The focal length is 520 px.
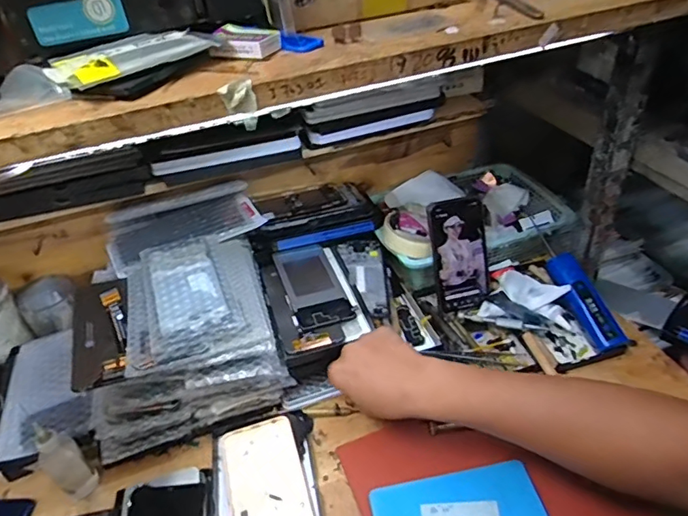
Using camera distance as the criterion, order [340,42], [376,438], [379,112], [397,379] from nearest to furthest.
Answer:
[340,42] < [397,379] < [376,438] < [379,112]

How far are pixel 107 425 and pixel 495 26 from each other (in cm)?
50.5

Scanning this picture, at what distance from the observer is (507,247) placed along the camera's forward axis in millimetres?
703

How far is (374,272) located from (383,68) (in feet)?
1.237

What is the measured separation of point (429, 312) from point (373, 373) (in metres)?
0.185

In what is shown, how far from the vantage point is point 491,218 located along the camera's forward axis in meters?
0.752

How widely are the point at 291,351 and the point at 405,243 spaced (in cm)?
20.9

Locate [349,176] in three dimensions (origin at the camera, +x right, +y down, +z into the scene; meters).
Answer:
(0.008, -0.123, 0.783)

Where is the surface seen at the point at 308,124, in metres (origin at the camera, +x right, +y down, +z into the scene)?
(-0.044, -0.165, 0.640)

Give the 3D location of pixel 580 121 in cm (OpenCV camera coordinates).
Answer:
(28.8, -16.6, 63.1)

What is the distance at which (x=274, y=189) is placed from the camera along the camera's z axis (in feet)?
2.475

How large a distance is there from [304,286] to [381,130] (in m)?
0.262

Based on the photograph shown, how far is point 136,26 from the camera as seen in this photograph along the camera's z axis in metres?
0.382

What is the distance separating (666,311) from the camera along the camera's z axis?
747 mm

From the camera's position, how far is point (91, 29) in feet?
1.232

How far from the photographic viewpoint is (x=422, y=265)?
2.187 ft

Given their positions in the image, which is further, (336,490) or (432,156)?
(432,156)

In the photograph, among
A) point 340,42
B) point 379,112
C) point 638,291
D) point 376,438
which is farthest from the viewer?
point 638,291

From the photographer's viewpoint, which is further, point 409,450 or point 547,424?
point 409,450

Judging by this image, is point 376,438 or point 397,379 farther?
point 376,438

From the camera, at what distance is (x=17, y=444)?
1.743 feet

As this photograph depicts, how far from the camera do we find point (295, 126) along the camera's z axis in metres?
0.637

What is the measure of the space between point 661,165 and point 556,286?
0.178 meters
